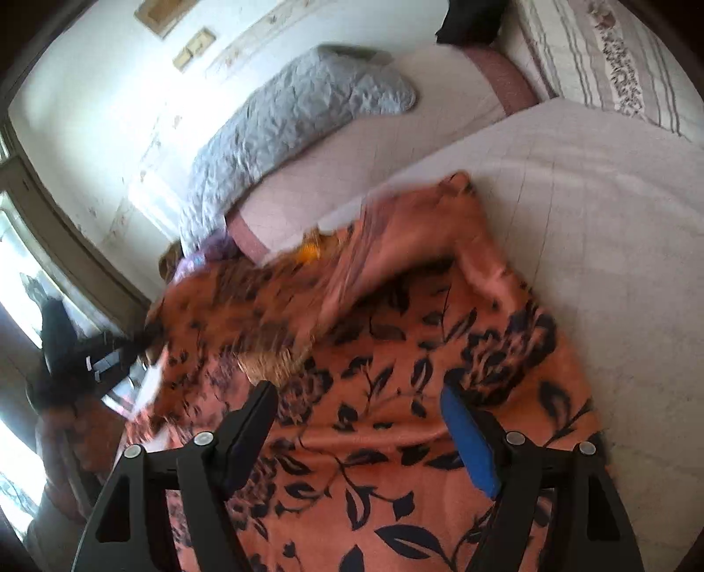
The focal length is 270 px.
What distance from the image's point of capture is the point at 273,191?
544mm

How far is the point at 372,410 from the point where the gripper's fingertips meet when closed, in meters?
0.04

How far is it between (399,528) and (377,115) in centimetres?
56.6

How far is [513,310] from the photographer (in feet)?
0.45

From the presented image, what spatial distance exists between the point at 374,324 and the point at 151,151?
1060 mm

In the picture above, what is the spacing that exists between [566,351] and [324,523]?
16.1 cm

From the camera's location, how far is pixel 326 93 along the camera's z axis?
1.255 feet

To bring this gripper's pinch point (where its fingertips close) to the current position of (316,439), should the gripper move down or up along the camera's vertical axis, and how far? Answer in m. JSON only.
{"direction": "down", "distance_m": 0.043}

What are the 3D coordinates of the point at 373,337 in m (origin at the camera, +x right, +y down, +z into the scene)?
(0.013, 0.024, 0.205)

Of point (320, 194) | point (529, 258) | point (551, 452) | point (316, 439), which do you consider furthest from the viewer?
point (320, 194)

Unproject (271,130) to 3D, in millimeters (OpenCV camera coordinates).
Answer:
(-165, -339, 431)

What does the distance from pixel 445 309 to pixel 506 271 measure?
50mm

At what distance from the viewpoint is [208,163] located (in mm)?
509

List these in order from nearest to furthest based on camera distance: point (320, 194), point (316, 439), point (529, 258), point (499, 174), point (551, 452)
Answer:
point (551, 452)
point (316, 439)
point (529, 258)
point (499, 174)
point (320, 194)

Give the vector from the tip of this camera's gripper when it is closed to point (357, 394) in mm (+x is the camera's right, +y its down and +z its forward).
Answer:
(-1, 23, 46)

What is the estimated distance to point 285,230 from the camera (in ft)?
1.98

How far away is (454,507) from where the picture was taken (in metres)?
0.09

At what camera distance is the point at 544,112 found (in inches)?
12.22

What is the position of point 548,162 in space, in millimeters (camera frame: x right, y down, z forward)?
(236, -176, 237)

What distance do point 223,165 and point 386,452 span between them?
0.61 m

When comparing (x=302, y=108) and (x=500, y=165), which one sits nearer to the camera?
(x=500, y=165)

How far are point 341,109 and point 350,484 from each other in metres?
0.54

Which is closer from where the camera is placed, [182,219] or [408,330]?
[408,330]

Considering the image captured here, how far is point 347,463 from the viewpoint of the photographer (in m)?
0.14

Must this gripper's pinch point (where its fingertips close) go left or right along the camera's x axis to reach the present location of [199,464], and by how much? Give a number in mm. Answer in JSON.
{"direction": "left", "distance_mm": 44}

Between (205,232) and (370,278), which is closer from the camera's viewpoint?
(370,278)

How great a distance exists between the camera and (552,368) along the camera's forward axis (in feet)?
0.36
